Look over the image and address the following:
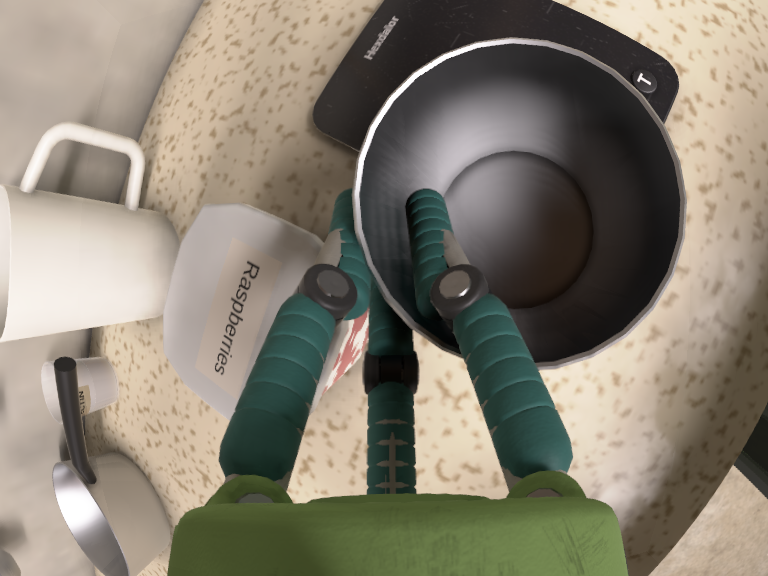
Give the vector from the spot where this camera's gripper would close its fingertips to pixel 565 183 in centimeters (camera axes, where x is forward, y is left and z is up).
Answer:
(3.6, -8.3, 3.3)

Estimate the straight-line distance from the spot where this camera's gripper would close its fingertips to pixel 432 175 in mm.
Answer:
45

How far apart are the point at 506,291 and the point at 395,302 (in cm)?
9.3

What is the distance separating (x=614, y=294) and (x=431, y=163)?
8.4 centimetres

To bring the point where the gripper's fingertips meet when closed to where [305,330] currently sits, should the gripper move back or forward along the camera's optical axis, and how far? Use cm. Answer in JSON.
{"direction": "back", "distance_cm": 5.0}

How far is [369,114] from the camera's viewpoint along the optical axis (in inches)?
9.74

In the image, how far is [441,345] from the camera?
9.8 centimetres

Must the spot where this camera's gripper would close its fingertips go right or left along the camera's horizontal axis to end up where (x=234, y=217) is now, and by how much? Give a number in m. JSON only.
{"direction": "left", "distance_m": 0.081}

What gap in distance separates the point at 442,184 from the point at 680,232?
0.368ft

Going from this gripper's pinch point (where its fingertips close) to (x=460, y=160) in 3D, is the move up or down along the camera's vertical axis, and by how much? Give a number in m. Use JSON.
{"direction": "up", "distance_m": 0.042}

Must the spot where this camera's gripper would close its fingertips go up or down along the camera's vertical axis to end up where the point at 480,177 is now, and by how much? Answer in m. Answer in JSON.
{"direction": "up", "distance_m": 0.037}

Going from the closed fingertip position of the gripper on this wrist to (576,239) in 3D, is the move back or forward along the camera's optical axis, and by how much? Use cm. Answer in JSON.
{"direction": "forward", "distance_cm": 3.6}

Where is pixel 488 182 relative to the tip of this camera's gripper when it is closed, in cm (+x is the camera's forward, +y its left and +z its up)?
(4.7, -4.8, 3.4)

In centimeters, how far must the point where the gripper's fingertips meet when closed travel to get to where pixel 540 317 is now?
6.8

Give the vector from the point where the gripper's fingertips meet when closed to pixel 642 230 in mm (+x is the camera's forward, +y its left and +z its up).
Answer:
(-26, -79, 2)

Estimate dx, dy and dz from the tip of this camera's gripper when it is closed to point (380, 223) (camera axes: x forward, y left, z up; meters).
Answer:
(-0.012, 0.003, 0.003)

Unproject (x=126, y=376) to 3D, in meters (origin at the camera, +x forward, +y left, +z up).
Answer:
(0.370, 0.294, -0.101)

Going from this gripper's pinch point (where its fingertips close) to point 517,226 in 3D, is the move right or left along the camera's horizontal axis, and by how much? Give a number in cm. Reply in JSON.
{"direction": "right", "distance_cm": 6.0}

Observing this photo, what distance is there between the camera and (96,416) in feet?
1.323

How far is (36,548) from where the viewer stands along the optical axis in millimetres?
346
